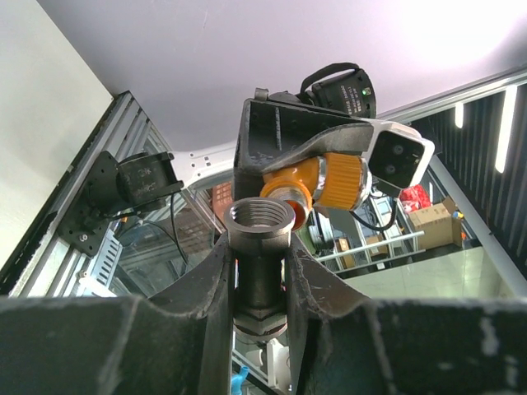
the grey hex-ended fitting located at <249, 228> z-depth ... 111 mm.
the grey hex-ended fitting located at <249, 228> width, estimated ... 24 mm.
